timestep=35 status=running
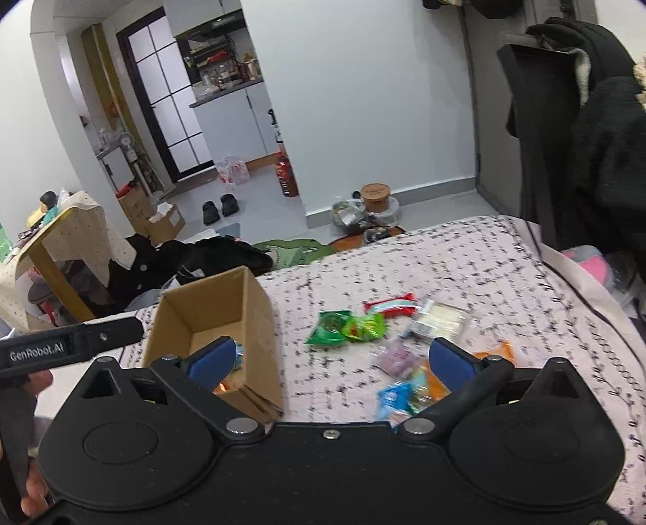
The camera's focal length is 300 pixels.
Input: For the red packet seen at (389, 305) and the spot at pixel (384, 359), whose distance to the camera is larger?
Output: the red packet seen at (389, 305)
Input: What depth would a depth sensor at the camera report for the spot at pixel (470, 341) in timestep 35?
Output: 32.7 cm
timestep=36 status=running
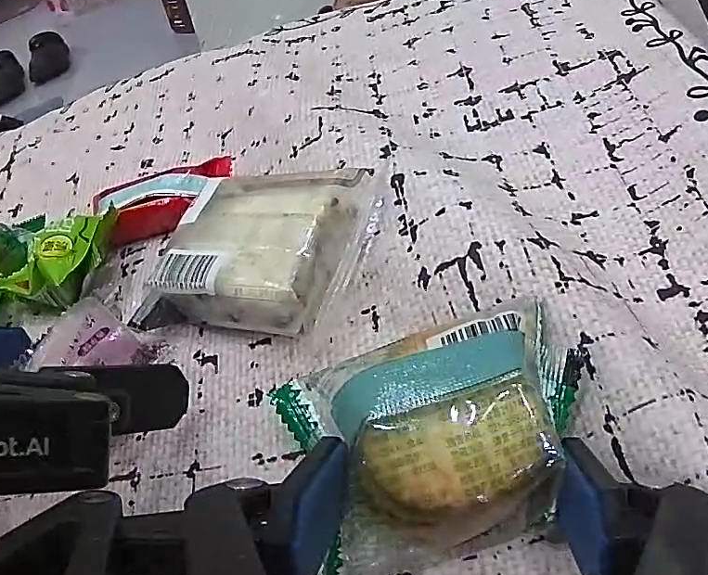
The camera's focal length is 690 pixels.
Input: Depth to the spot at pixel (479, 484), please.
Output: 12.5 cm
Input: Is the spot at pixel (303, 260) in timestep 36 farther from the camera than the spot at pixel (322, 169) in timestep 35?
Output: no
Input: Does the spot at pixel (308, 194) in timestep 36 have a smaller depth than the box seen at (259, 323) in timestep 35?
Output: yes
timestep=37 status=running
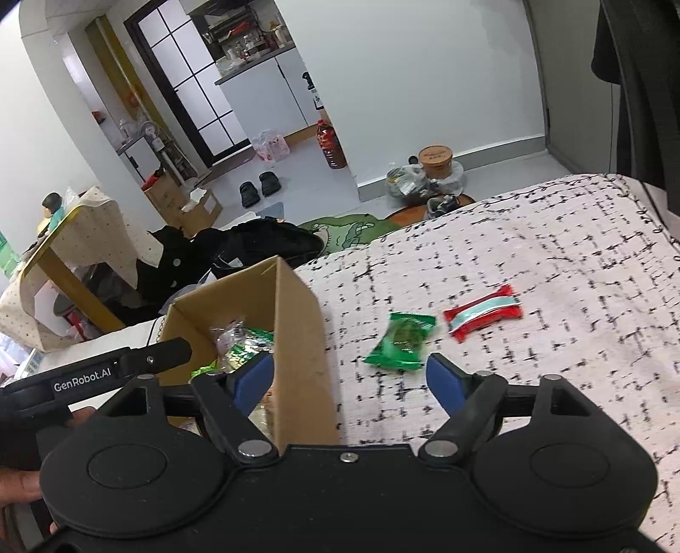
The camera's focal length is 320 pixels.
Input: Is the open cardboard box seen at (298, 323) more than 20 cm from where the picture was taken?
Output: yes
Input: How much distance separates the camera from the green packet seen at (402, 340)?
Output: 26.5 cm
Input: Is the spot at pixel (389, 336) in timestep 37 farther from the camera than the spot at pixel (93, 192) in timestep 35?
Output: no
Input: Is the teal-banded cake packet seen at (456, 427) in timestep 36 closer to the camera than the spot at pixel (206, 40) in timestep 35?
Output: yes
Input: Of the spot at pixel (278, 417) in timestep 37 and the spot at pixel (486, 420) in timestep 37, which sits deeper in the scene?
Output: the spot at pixel (278, 417) in timestep 37
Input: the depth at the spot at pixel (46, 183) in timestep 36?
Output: 33.2 cm
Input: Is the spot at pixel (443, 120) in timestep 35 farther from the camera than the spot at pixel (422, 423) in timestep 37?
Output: yes
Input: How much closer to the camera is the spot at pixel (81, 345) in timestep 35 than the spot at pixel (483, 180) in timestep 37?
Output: 105.7 cm
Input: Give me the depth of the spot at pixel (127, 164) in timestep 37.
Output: 195.8 cm
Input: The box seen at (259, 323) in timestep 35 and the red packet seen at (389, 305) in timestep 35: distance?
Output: 16.9 cm
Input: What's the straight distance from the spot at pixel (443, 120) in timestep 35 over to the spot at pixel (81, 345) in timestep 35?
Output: 147.8 cm
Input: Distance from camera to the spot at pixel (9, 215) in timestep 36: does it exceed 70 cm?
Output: no
